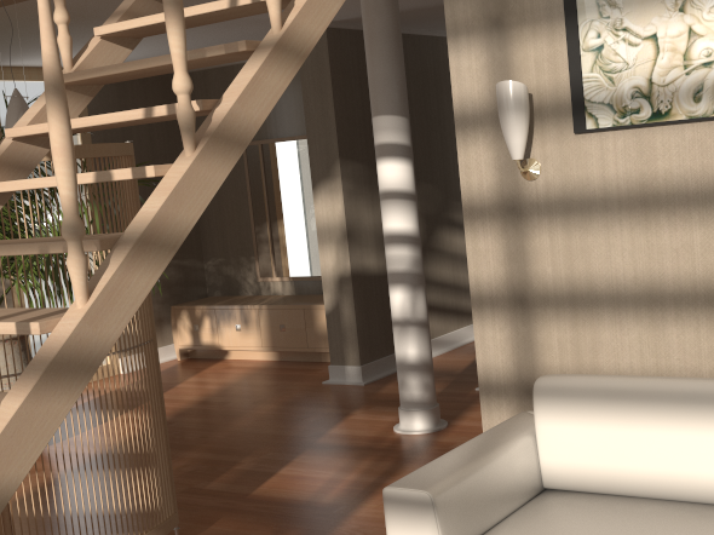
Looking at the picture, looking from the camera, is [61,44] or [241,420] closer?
[61,44]

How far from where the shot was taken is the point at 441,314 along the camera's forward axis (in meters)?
8.08

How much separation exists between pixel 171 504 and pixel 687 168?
2.38 meters

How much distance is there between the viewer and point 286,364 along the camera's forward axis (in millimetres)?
8222

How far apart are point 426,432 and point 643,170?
2.57 m

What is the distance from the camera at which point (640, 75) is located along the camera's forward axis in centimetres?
352

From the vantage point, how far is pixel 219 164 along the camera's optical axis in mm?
2934

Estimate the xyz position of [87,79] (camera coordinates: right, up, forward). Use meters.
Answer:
(-0.88, 0.62, 3.55)

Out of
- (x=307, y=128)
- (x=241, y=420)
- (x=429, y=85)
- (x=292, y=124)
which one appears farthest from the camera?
(x=292, y=124)

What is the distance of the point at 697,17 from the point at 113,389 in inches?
224

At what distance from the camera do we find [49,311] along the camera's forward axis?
2.73 metres

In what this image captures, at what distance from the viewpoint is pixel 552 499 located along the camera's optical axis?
3289 millimetres

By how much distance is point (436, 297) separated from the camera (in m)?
8.04

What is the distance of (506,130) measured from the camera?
145 inches

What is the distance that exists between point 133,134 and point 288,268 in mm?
1648

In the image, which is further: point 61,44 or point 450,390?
point 450,390

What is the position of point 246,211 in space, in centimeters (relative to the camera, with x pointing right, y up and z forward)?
(-92, 47, 903)

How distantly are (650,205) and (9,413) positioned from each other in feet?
7.16

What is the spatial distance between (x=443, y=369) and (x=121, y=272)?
4.96 m

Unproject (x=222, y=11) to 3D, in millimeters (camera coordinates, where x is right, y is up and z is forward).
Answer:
(-434, 826, 3486)

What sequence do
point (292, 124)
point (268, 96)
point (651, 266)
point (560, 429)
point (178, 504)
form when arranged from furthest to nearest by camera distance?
1. point (292, 124)
2. point (178, 504)
3. point (651, 266)
4. point (560, 429)
5. point (268, 96)

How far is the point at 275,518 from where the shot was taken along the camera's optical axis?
4625mm

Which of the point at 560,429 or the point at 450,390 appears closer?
the point at 560,429
